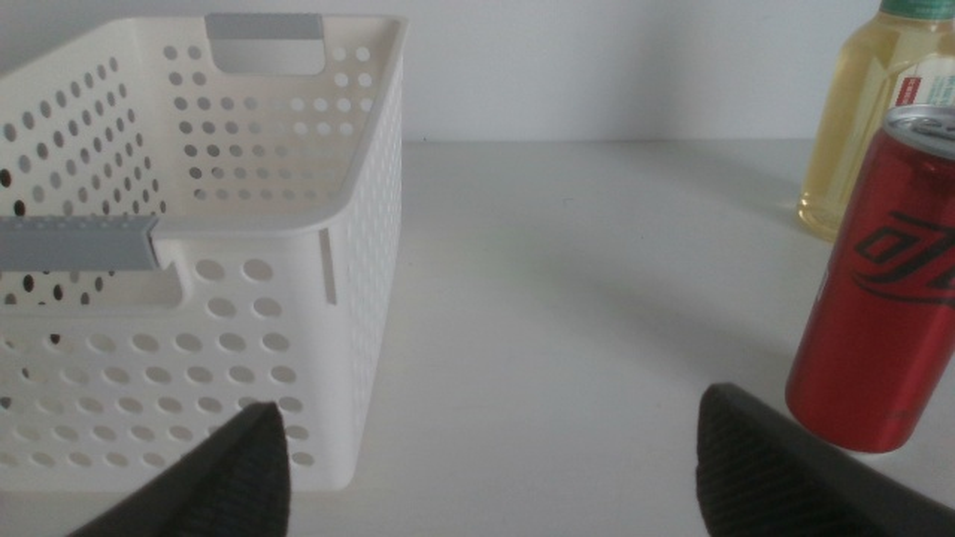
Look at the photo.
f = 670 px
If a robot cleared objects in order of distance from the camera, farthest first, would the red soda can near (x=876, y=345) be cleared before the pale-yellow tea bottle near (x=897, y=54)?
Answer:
No
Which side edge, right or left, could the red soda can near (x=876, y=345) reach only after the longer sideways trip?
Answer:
Left
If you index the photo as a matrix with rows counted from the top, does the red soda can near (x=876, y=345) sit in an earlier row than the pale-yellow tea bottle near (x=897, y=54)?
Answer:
No
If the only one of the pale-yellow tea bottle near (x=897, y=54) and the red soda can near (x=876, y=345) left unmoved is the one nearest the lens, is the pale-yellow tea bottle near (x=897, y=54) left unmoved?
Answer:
No
